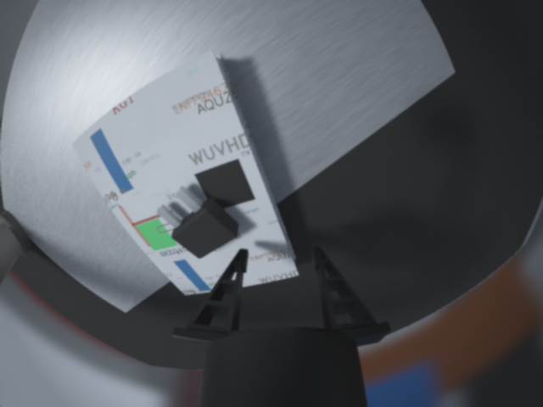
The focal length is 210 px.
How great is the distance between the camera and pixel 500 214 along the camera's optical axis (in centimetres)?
19.0

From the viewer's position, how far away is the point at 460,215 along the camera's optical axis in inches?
7.20

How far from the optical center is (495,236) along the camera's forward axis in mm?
221

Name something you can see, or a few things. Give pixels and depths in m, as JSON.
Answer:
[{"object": "book", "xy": [197, 157], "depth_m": 0.116}, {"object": "charger", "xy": [200, 225], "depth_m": 0.126}]

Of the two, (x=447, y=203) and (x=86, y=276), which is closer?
(x=447, y=203)

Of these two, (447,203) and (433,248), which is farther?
(433,248)

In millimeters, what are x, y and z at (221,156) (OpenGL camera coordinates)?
(-29, 27, -117)

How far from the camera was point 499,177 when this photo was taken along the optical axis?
0.15m

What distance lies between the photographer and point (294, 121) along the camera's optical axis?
12.7 cm

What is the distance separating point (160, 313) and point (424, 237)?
1.261 feet

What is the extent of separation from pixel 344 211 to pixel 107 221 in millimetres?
226

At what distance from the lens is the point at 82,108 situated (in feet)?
0.34

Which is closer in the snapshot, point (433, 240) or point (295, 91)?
point (295, 91)

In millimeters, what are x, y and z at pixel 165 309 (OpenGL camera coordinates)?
(-159, -161, -262)

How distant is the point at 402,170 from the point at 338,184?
58 mm

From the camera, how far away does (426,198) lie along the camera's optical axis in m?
0.17

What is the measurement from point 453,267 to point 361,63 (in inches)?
13.64

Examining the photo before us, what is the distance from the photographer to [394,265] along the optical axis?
0.723ft
